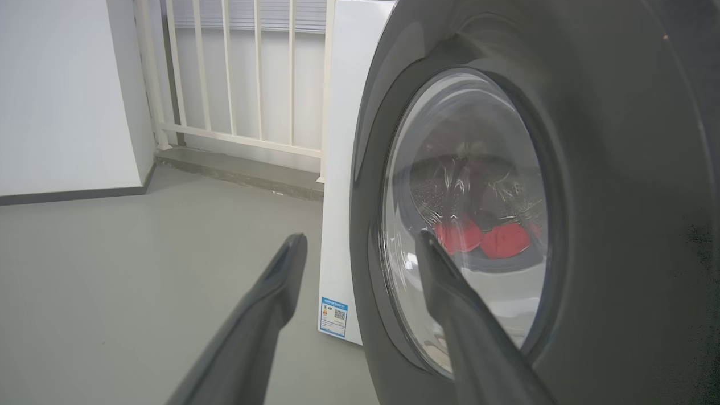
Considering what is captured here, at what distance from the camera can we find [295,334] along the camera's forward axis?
663 millimetres

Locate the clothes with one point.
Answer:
(485, 239)

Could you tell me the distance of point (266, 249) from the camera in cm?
90.6

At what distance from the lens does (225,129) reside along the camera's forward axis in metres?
1.34

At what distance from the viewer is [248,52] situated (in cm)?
119.5

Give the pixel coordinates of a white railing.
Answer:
(230, 70)

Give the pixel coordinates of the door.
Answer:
(621,139)

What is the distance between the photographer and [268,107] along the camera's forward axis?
4.134ft
